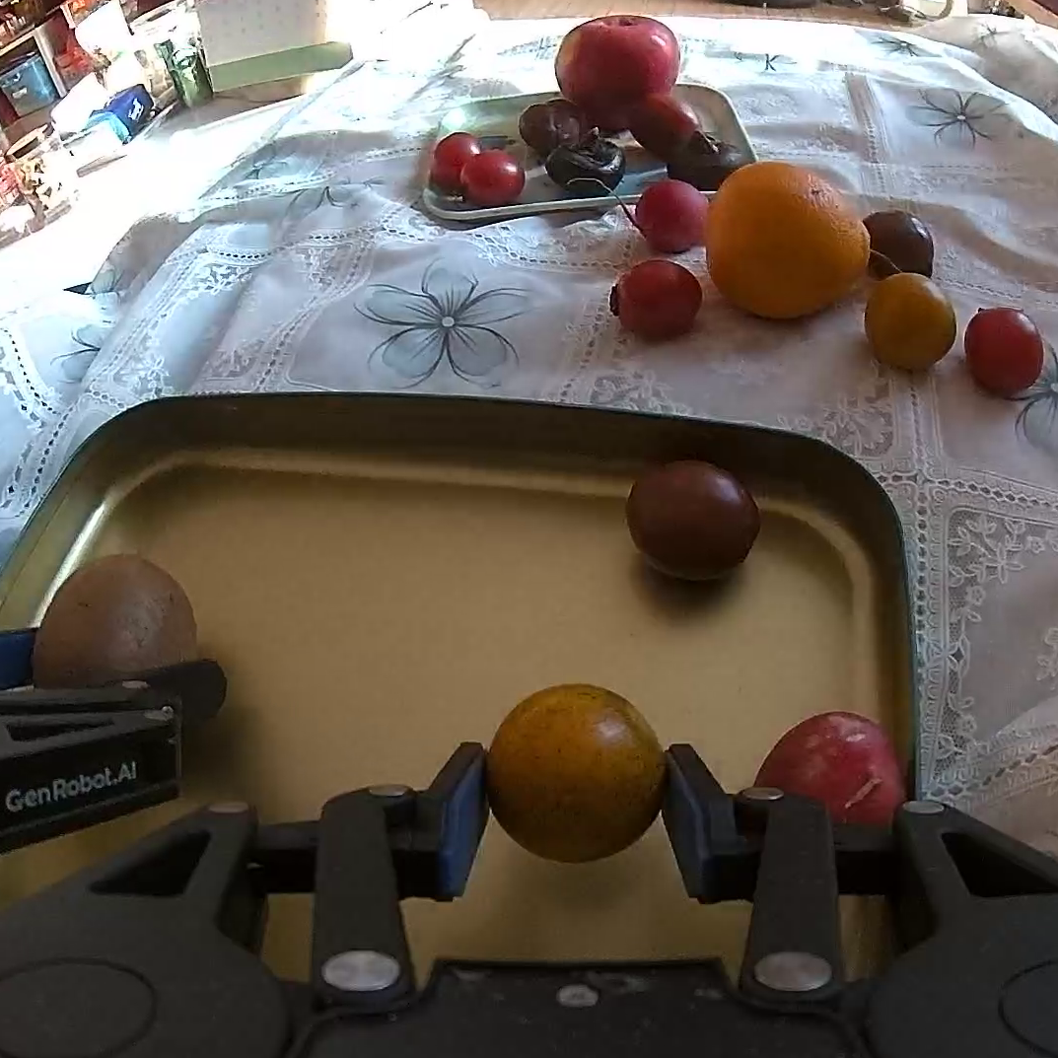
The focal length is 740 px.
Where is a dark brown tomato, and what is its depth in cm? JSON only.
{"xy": [692, 519], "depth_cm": 21.2}
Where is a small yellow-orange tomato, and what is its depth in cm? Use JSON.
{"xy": [576, 768], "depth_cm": 12.0}
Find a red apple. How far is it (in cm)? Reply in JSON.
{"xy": [618, 68], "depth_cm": 34.5}
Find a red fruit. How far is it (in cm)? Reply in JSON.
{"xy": [835, 768], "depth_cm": 16.2}
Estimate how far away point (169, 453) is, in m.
0.270
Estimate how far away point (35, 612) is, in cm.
22.6
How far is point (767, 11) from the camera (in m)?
1.645
